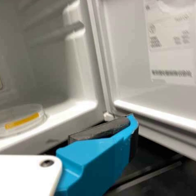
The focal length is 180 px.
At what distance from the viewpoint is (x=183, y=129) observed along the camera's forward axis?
0.613ft

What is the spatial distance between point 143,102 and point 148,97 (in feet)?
0.045

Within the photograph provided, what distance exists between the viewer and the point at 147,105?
0.238 m

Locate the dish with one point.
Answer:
(15, 119)

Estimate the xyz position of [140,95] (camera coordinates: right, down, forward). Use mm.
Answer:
(57, -4, 247)

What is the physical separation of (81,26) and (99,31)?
0.041 meters

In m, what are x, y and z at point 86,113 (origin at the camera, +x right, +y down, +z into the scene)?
(-0.021, 0.027, 0.330)

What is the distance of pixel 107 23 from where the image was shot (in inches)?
10.52

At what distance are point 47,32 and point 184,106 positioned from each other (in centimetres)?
32.8

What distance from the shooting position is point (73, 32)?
32.7cm

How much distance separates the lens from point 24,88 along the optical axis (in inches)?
20.38

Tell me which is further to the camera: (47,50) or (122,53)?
(47,50)

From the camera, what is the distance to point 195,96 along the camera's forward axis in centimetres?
17.3

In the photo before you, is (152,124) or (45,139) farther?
(45,139)

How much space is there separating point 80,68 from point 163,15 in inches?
7.65

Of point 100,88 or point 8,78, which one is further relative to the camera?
point 8,78

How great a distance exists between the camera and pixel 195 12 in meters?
0.150

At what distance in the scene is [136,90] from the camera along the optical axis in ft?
0.823
